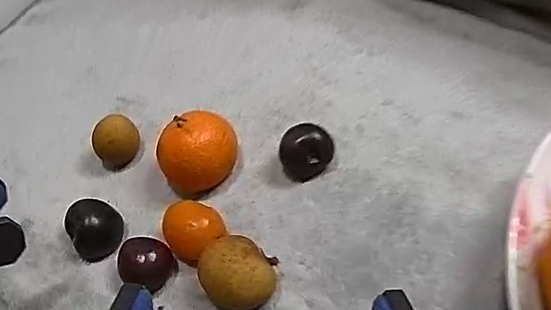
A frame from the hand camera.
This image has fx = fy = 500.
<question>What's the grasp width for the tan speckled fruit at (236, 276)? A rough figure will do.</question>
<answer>Around 1 in across.</answer>
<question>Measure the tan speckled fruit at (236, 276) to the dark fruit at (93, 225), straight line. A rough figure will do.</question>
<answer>That's roughly 3 in.</answer>
